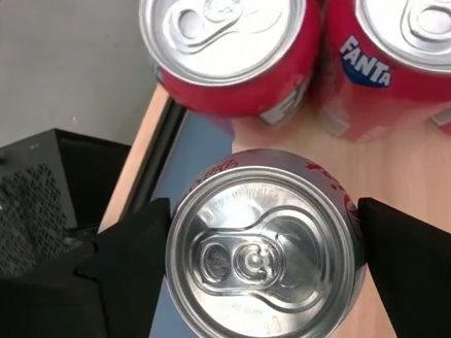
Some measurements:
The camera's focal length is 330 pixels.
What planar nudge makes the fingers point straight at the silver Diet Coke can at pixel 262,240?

Left: 2 mm; down: 1 mm.

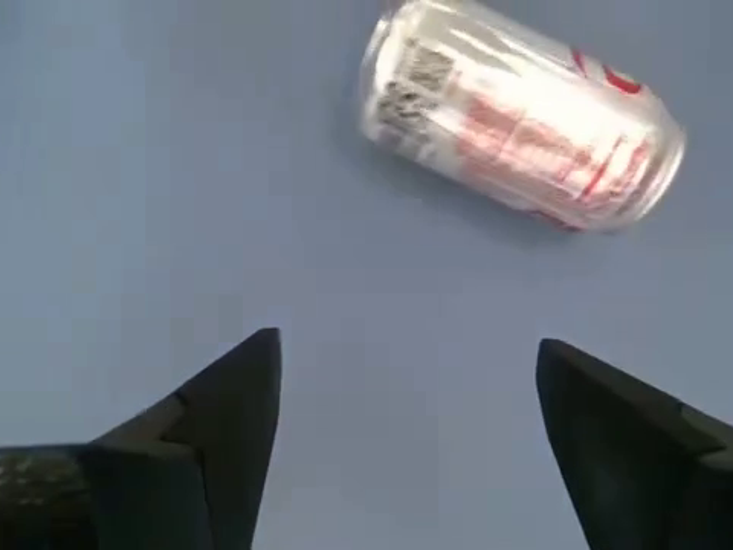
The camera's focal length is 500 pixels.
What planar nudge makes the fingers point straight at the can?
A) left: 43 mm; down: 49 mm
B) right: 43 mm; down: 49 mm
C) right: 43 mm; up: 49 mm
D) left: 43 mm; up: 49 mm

C)

